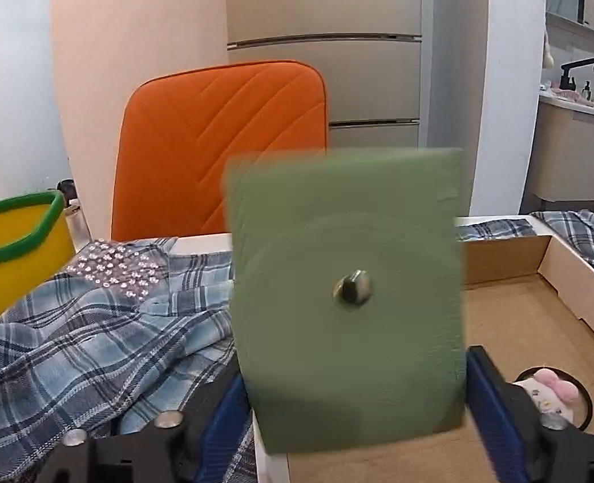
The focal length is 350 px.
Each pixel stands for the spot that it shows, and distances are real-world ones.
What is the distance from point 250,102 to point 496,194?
1.066 m

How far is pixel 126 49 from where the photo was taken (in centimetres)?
119.8

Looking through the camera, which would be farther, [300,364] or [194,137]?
[194,137]

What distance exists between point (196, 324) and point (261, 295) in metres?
0.171

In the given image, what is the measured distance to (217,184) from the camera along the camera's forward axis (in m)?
0.448

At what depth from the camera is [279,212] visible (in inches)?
3.69

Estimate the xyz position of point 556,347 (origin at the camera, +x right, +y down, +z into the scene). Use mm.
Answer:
(179, 74, 189)

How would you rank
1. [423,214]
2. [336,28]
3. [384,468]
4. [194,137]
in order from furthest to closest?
1. [336,28]
2. [194,137]
3. [384,468]
4. [423,214]

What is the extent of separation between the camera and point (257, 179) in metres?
0.094

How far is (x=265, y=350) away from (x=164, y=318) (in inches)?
7.53

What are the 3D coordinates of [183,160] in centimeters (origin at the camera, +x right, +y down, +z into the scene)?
(-15.8, -11.0, 45.7)

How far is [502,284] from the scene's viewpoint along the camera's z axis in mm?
255

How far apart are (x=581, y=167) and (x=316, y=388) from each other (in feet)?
5.020

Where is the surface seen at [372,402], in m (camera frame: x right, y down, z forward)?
(0.021, 0.048, 0.095)

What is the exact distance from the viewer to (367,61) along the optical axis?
84.1 cm

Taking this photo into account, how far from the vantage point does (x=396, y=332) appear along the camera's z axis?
93mm

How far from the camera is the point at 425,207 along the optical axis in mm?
90

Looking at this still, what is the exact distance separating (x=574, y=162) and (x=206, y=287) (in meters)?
1.438

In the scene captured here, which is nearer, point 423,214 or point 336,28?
point 423,214

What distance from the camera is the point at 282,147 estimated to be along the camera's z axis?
15.38 inches

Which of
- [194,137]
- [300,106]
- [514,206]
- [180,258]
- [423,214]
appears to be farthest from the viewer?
[514,206]

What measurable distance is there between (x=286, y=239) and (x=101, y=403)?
164 mm

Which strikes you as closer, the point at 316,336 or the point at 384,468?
the point at 316,336
